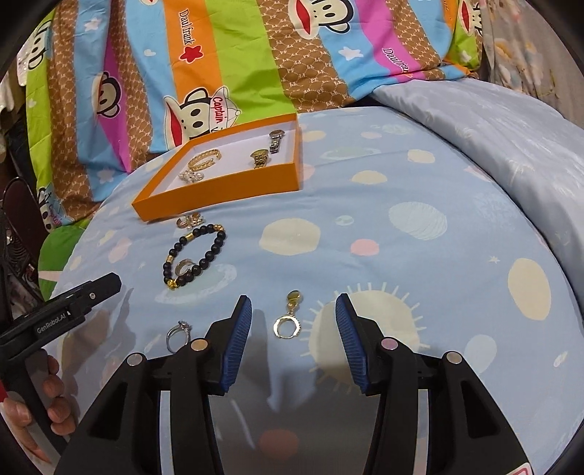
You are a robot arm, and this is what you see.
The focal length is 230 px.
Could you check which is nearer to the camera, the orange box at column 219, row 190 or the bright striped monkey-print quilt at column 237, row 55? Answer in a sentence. The orange box is closer.
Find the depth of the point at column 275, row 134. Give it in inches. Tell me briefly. Estimated at 13.1 inches.
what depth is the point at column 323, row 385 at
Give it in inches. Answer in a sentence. I'd say 4.0 inches.
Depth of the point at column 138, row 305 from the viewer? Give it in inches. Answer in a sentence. I'd estimate 6.3 inches.
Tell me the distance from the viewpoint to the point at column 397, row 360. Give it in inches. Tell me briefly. Depth: 2.6 inches.
